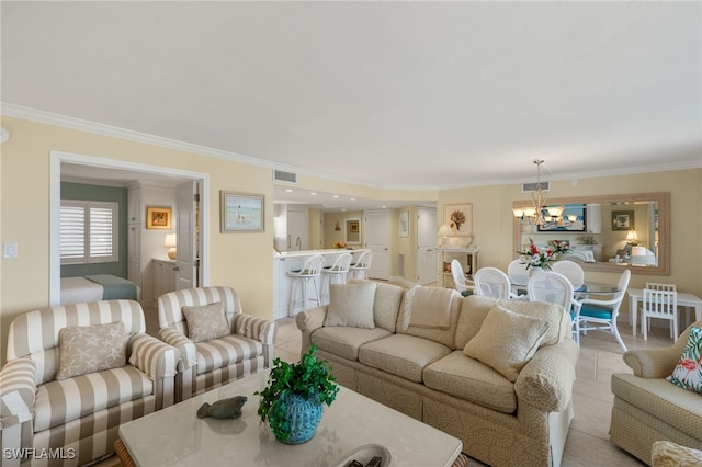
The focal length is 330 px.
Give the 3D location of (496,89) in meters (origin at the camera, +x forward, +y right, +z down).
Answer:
(2.25, 0.99, -0.98)

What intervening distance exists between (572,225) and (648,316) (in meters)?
1.73

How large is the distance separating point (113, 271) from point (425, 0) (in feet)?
22.4

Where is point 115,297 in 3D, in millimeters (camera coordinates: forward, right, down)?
(4164, -2965, 809)

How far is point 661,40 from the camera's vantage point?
1677mm

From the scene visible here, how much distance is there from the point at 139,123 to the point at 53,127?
674 millimetres

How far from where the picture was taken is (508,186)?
604 cm

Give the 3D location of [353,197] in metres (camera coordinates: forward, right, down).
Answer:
(6.45, 0.05, -0.70)

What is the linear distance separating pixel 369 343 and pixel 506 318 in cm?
109

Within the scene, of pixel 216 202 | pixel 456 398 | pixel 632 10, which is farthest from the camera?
pixel 216 202

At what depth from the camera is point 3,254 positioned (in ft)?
8.59

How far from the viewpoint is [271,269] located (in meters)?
4.70

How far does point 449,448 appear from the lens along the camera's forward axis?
1534 mm

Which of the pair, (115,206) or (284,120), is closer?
(284,120)

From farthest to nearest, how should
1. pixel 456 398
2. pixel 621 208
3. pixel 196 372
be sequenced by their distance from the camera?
1. pixel 621 208
2. pixel 196 372
3. pixel 456 398

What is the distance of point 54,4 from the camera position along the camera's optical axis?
145 centimetres

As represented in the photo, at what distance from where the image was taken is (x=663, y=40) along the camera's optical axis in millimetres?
1677

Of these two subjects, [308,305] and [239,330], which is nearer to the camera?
[239,330]

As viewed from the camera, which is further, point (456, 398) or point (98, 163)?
point (98, 163)

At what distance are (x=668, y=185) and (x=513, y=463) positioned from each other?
5001 millimetres

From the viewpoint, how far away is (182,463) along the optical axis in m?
1.44

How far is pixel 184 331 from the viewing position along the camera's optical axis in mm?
2996

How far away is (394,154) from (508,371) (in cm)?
280
